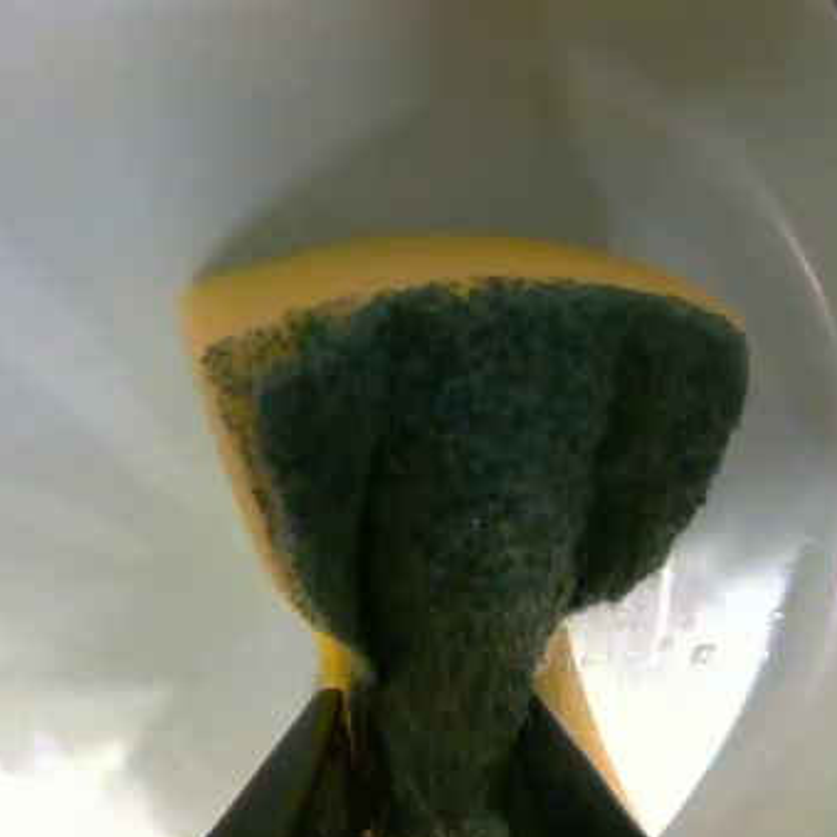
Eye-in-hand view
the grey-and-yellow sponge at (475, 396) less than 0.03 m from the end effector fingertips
nope

